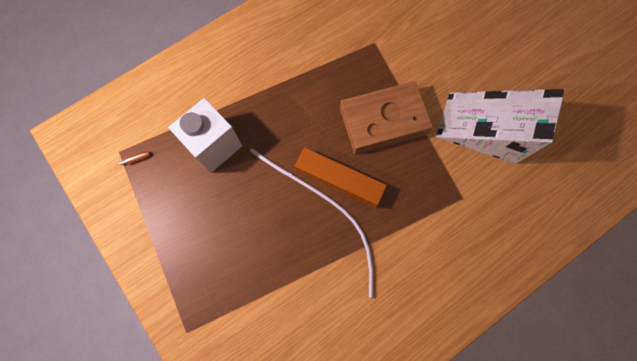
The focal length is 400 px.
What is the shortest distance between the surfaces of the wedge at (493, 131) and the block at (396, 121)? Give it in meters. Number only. 0.013
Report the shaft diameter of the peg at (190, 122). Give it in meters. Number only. 0.028
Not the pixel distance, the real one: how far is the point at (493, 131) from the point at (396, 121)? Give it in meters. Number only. 0.132
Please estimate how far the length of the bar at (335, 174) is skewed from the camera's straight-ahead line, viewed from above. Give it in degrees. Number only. 66
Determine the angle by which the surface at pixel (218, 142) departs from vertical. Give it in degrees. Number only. 1
